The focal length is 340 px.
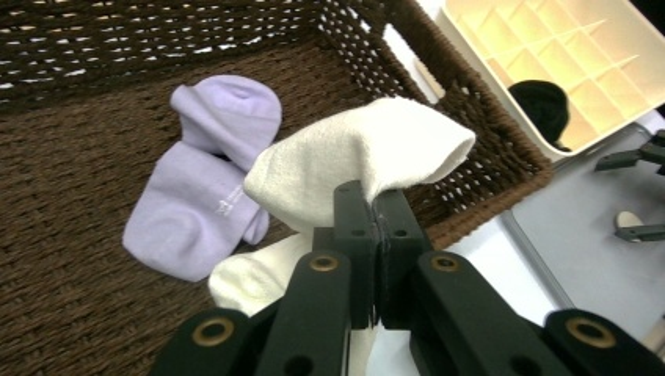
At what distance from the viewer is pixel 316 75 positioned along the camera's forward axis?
35.1 cm

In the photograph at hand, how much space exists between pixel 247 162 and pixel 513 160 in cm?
19.0

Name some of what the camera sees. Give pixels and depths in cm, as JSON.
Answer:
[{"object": "white sock", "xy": [353, 157], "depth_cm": 11.2}, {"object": "black sock", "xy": [540, 105], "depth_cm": 30.9}, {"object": "cream divided organiser box", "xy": [604, 38], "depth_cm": 45.2}, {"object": "lavender sock", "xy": [198, 191], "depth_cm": 25.5}, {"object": "brown wicker basket", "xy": [80, 253], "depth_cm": 23.6}]

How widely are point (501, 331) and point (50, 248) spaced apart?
0.934ft

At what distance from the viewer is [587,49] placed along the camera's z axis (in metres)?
0.439

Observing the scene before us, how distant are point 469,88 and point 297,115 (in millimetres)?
157

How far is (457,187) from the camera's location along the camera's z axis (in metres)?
0.296

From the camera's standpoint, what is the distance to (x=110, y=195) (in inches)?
10.10

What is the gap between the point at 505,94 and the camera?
30.4 cm

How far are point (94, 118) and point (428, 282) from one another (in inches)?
12.19

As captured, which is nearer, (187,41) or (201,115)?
(201,115)

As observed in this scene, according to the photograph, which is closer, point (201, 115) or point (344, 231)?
point (344, 231)

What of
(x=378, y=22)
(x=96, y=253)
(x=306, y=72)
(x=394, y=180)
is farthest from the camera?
(x=306, y=72)

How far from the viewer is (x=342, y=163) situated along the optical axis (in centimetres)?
11.5

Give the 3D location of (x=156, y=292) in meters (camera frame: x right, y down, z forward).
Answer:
(-0.124, 0.074, 0.238)

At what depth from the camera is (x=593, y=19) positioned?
1.482ft

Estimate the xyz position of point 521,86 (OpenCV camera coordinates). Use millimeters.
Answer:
(177, -94, 315)

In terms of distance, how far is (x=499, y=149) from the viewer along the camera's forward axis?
0.239 m
